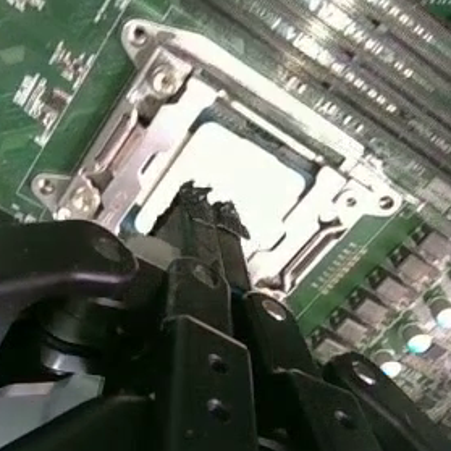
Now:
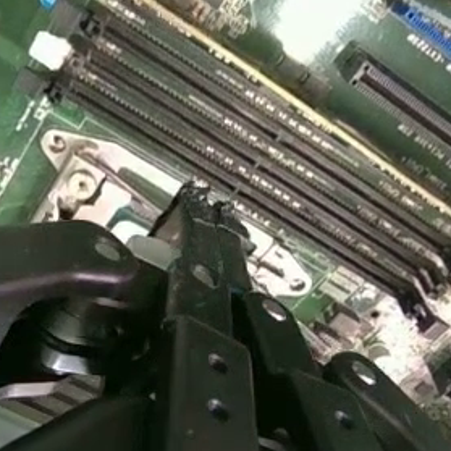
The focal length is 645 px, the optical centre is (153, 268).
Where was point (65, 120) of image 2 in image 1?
[149, 9]
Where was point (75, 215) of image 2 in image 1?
[155, 116]
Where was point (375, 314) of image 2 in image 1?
out of view
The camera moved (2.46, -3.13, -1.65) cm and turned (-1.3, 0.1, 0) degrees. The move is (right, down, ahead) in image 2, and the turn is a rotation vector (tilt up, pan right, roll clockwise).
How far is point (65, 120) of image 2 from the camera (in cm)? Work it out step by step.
In image 1: (149, 9)
Lens distortion: small
Corrected for the turn = (149, 9) rotated by (1.3, -0.1, 0) degrees = (148, -8)
Parallax in y = -8 - 120 = -128 px
Pixels from centre = -8 - 268 = -276 px
Depth = (focal length * move down - pixels from centre * move ahead) / parallax = (645 * (-3.13) - (-276) * (-1.65)) / (-128) = (-2018.85 - 455.4) / (-128) = -2474.25 / (-128) = 19.3 cm
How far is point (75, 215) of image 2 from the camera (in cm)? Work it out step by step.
In image 1: (155, 116)
Lens distortion: small
Corrected for the turn = (155, 116) rotated by (1.3, -0.1, 0) degrees = (154, 100)
Parallax in y = 100 - 215 = -115 px
Pixels from centre = 100 - 268 = -168 px
Depth = (focal length * move down - pixels from centre * move ahead) / parallax = (645 * (-3.13) - (-168) * (-1.65)) / (-115) = (-2018.85 - 277.2) / (-115) = -2296.05 / (-115) = 20.0 cm
